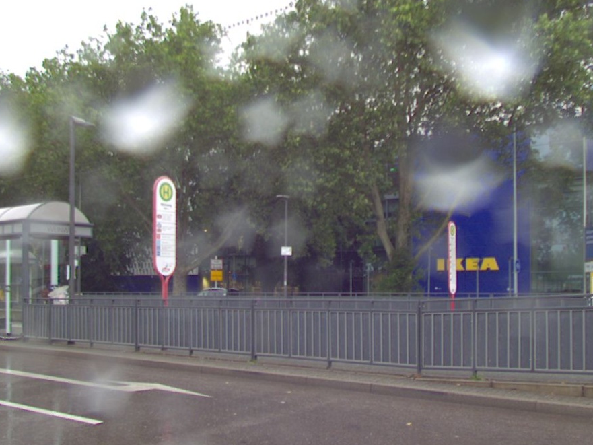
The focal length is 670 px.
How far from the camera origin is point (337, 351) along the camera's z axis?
933 cm

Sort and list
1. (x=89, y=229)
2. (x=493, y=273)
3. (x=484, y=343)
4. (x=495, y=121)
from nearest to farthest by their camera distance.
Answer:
(x=484, y=343) → (x=89, y=229) → (x=495, y=121) → (x=493, y=273)

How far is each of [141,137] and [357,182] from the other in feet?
44.1

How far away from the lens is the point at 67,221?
609 inches

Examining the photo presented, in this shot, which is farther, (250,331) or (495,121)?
(495,121)

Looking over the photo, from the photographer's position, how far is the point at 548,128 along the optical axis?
2847 centimetres

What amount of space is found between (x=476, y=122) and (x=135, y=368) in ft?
69.9

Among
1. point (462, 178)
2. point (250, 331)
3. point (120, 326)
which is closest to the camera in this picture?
point (250, 331)

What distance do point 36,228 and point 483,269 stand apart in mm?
49854

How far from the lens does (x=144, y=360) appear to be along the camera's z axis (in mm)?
10967

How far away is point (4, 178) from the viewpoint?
54023 millimetres

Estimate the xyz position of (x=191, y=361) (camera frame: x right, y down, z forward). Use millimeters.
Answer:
(-1691, 2169, 10602)

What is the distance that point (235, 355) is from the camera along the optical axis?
1053cm

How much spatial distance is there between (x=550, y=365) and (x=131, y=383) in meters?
7.32

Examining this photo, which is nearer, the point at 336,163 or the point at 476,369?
the point at 476,369

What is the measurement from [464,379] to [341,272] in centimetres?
6083

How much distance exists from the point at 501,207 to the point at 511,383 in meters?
53.5

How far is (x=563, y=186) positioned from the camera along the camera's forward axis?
36475mm

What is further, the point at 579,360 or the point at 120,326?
the point at 120,326

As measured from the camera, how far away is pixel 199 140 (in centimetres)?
3840

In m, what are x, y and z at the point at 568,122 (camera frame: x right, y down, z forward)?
(11.12, -3.94, 28.55)

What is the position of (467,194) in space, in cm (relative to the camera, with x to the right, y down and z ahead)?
(871, -134, 3512)

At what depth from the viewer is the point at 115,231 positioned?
49009 millimetres
